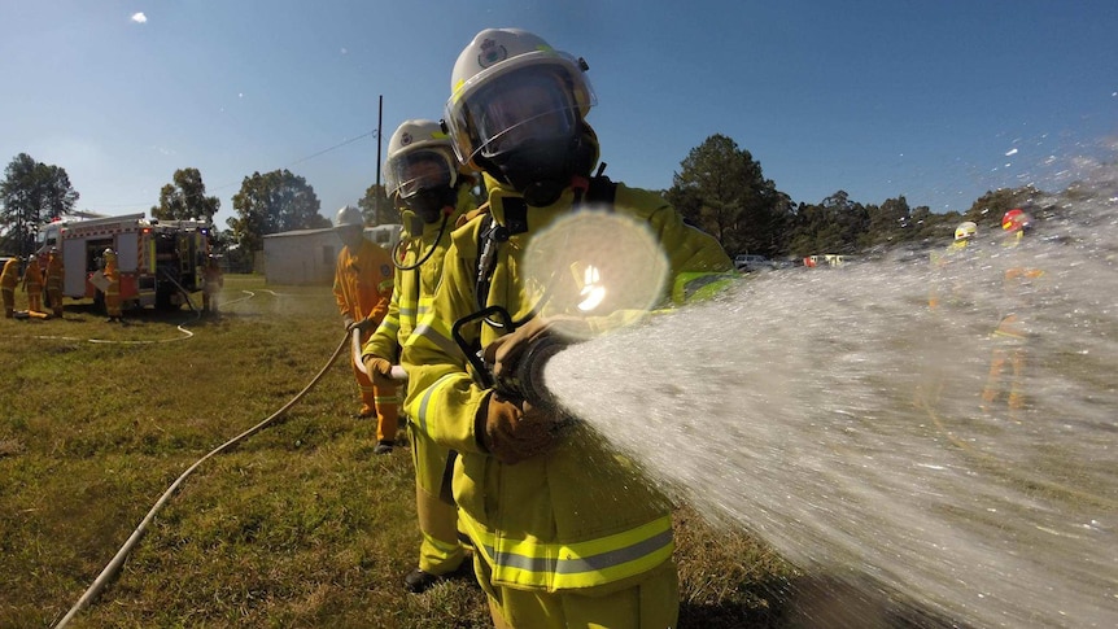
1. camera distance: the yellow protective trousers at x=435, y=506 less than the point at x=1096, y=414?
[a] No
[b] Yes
[a] No
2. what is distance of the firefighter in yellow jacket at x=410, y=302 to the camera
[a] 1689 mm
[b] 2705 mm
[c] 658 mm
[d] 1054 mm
[b] 2705 mm
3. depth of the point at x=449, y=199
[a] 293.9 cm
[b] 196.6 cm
[a] 293.9 cm
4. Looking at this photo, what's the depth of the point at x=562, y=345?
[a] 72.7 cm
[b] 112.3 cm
[b] 112.3 cm
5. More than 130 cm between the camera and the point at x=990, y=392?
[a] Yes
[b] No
[b] No
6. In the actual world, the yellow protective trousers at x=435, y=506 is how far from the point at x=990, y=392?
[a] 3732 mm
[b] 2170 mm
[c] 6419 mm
[b] 2170 mm
